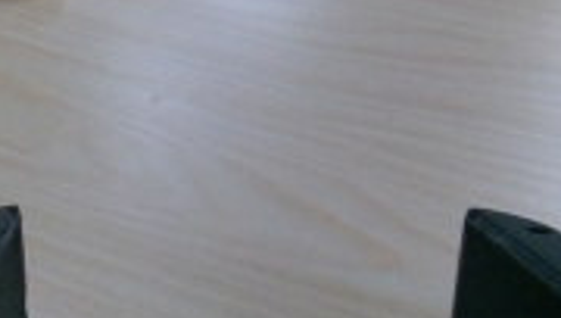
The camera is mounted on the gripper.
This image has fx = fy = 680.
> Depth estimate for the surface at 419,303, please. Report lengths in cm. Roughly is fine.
18 cm
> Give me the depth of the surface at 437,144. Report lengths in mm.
239 mm
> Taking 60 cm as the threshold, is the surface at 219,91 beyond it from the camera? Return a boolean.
False
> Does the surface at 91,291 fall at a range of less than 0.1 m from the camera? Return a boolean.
False
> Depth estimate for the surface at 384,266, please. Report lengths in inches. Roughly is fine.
8 in
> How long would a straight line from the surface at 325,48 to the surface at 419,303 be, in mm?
134 mm
